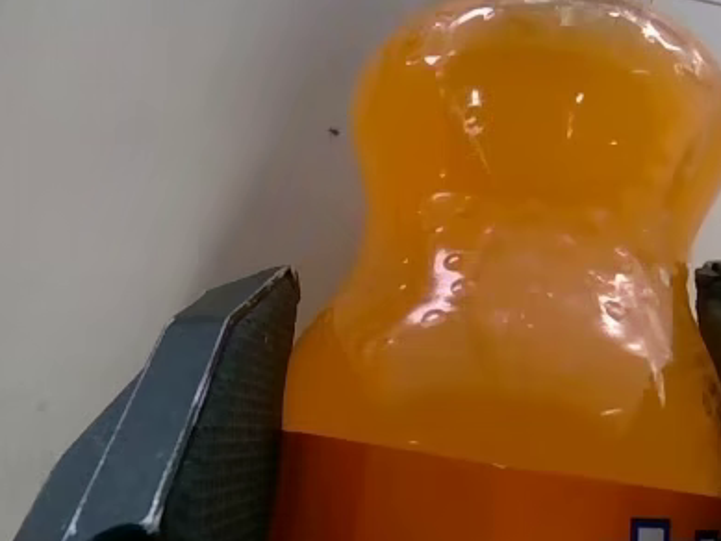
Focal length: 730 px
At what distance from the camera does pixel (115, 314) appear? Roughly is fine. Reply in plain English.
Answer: Estimated at 0.12 m.
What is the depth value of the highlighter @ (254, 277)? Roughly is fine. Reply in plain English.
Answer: I can't spot any highlighter.
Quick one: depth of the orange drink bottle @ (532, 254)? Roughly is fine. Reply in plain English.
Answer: It's 0.08 m away.
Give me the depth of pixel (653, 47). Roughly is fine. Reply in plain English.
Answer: About 0.09 m.
